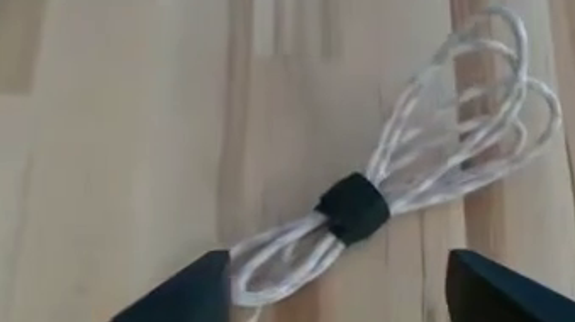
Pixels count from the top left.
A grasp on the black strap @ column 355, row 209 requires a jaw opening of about two centimetres.
